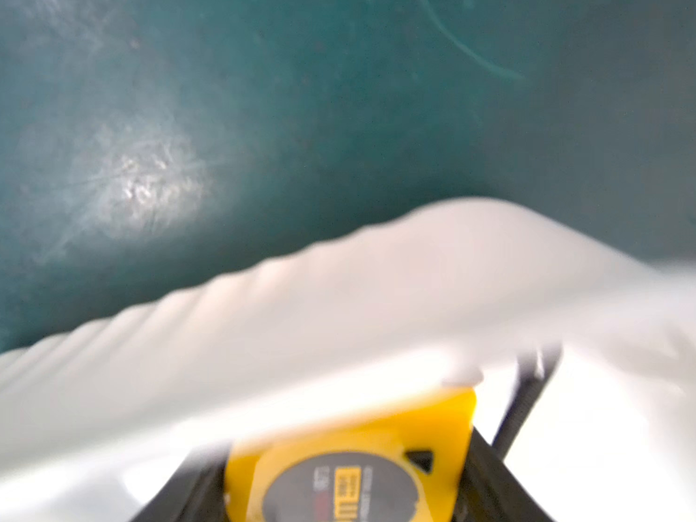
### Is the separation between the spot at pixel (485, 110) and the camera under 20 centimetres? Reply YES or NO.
YES

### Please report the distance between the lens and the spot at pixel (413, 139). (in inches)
Approximately 3.5 inches.

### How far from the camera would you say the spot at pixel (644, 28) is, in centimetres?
It's 8.0 centimetres away.

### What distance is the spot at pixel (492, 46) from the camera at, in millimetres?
About 80 millimetres from the camera.

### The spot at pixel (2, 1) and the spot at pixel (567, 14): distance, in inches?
5.4 inches or so.

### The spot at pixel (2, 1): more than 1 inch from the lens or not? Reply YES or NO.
YES

